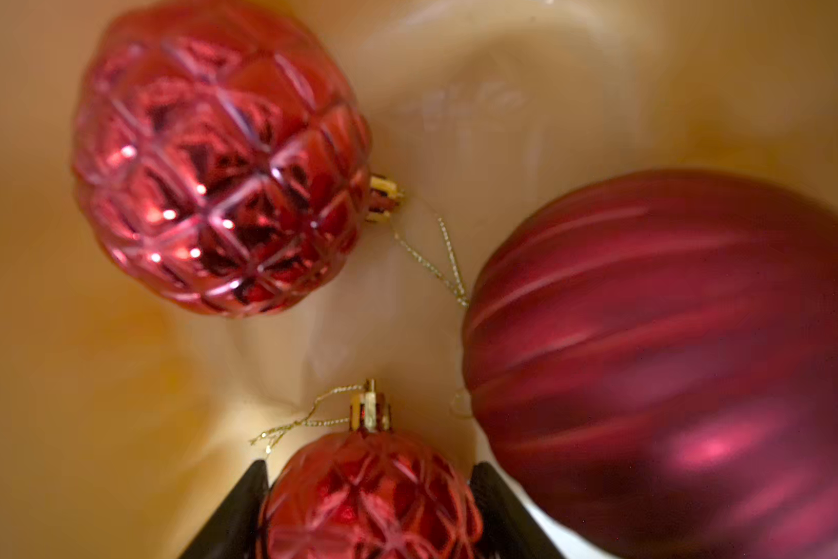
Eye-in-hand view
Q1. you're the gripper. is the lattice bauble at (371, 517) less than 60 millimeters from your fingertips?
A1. Yep.

